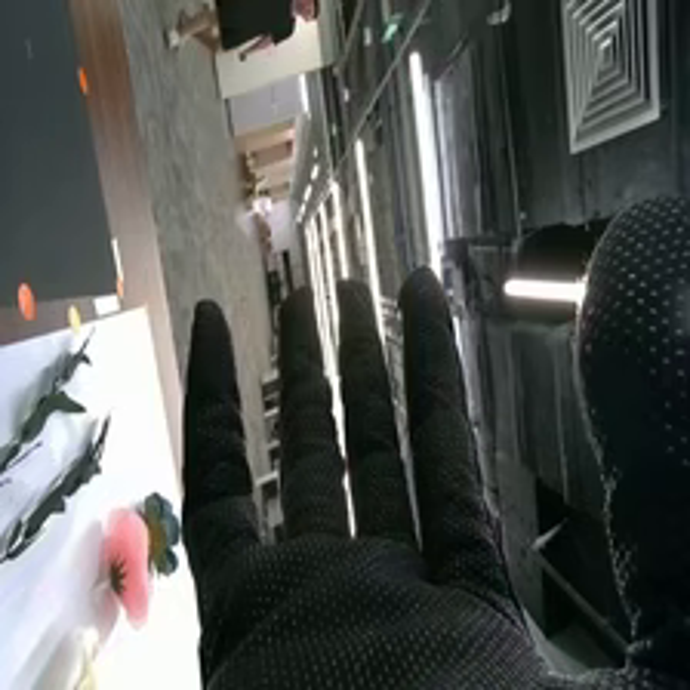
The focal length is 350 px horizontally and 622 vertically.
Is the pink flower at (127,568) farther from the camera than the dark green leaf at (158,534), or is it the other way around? The dark green leaf.
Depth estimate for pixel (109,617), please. 24.6cm.
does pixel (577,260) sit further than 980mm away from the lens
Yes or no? Yes.
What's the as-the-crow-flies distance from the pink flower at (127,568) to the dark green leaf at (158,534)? 4.6cm.
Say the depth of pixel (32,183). 23.4cm.
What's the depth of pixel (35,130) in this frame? 24.3cm.
